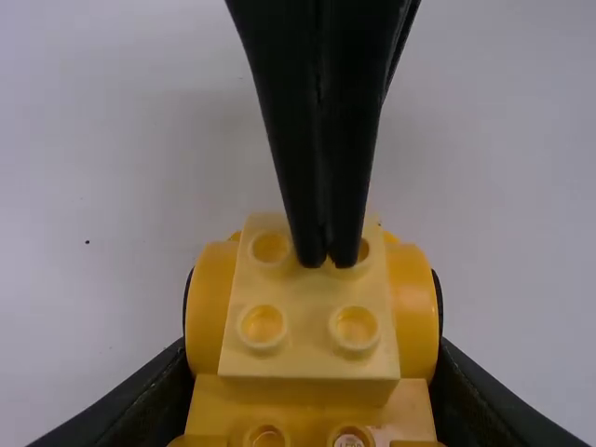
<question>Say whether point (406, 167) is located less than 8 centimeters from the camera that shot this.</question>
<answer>No.</answer>
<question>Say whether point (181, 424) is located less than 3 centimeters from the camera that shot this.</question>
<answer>No.</answer>
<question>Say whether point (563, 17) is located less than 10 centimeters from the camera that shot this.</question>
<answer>No.</answer>
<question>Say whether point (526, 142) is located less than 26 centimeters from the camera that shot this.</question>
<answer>Yes.</answer>
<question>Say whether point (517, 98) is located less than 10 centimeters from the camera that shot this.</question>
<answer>No.</answer>
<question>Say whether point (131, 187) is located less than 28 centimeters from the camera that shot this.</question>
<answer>Yes.</answer>
